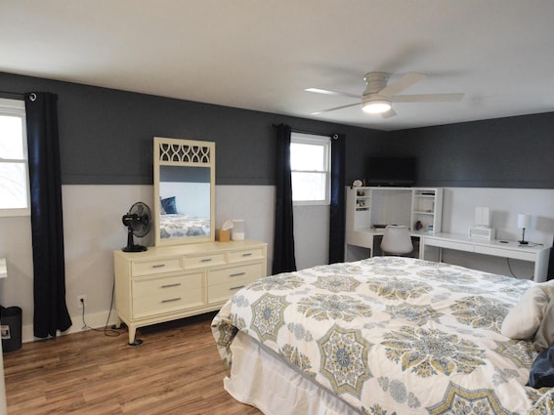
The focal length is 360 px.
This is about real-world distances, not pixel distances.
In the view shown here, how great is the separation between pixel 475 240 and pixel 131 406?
13.7ft

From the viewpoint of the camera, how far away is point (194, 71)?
292 centimetres

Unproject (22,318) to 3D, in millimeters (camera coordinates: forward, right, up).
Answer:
(3201, -2239, -981)

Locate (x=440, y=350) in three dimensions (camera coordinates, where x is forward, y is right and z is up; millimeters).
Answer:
(1629, 728, -636)

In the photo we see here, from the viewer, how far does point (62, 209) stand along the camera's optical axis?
10.6 ft

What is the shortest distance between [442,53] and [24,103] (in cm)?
328

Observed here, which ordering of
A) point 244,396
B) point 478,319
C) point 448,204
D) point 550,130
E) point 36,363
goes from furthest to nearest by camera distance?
point 448,204, point 550,130, point 36,363, point 244,396, point 478,319

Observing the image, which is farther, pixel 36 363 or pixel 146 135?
pixel 146 135

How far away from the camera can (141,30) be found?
2149 millimetres

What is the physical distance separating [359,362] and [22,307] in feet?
9.92

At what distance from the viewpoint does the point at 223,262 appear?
3720mm

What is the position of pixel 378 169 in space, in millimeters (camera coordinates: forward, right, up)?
(5577, 1552, 582)

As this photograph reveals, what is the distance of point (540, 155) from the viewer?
170 inches

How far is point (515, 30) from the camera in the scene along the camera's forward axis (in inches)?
80.4

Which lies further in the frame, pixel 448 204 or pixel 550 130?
pixel 448 204

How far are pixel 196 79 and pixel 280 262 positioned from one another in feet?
8.18

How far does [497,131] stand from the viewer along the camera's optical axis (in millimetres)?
4653

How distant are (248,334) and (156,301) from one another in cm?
138

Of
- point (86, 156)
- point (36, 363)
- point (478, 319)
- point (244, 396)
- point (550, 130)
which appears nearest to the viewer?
point (478, 319)

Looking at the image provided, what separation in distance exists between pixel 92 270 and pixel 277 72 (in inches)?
99.6

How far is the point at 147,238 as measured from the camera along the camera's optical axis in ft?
12.3

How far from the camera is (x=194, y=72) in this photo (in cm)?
294

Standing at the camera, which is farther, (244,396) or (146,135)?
(146,135)
